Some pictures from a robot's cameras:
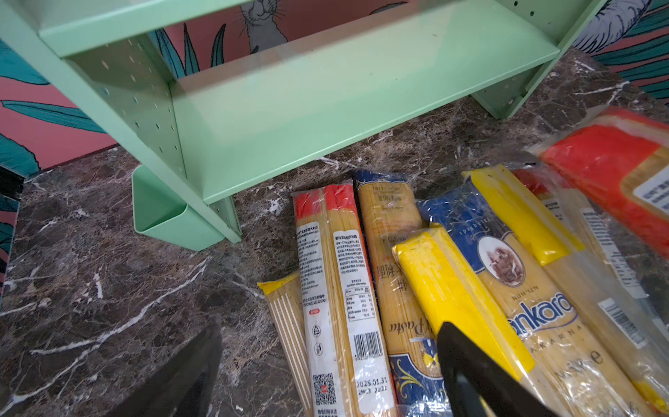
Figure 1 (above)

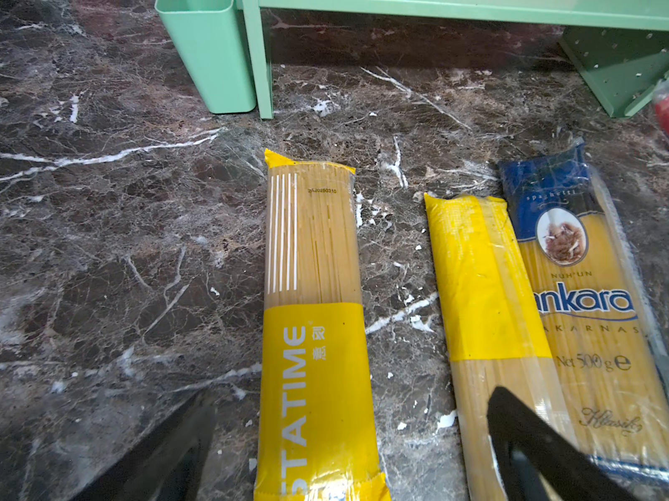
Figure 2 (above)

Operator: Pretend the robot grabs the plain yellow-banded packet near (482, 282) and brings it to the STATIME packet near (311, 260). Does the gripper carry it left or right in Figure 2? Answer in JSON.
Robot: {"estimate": "left"}
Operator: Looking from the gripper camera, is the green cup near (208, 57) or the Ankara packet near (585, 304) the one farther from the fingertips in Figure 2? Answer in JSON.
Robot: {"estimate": "green cup"}
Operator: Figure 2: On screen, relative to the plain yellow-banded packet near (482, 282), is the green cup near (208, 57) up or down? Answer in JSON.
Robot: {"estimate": "up"}
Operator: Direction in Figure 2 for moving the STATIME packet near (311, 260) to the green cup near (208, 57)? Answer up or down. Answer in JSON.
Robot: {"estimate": "up"}
